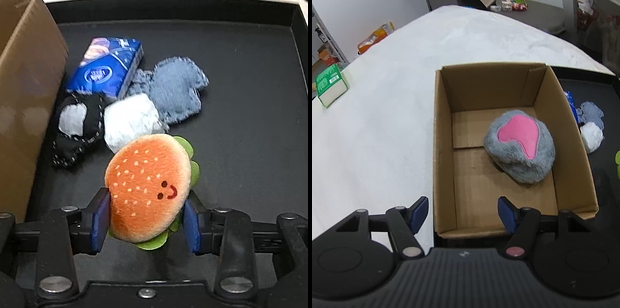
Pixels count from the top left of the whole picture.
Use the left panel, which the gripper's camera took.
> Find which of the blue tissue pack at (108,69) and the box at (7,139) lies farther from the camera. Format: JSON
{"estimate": "blue tissue pack"}
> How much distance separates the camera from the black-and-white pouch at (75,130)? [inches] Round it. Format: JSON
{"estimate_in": 9}
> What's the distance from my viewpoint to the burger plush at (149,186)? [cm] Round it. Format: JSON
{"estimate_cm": 13}
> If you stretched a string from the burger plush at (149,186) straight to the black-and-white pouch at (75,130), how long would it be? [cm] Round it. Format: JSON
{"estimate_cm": 12}
